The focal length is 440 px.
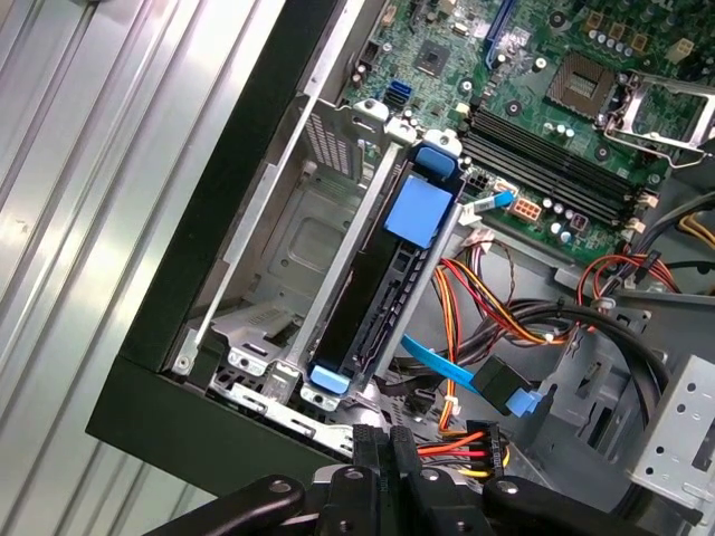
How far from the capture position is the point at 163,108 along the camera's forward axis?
35.3cm

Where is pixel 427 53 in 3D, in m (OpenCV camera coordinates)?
(0.053, -0.168, 0.334)

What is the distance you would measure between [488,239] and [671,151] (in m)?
0.148

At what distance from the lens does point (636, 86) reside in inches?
12.99

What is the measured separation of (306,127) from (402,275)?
0.110m

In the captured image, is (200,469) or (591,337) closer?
(200,469)

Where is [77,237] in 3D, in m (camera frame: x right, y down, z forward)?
(-0.227, -0.030, 0.354)

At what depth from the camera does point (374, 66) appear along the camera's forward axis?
1.097 feet

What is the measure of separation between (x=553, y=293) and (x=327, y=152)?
0.208m

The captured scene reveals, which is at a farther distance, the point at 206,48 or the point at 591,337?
the point at 206,48

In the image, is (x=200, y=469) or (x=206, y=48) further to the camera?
(x=206, y=48)

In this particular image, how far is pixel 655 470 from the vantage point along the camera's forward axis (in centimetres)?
19.1

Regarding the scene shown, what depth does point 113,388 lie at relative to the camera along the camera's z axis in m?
0.180

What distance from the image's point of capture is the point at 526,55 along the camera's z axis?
33.5 centimetres

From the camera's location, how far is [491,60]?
327mm

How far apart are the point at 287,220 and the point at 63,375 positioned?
0.224m

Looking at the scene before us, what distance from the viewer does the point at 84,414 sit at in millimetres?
357

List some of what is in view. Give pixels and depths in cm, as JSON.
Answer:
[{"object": "black connector", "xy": [480, 443], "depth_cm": 17.9}, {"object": "disk", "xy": [393, 299], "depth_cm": 20.2}, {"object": "metal drive cage", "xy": [280, 239], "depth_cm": 35.1}]
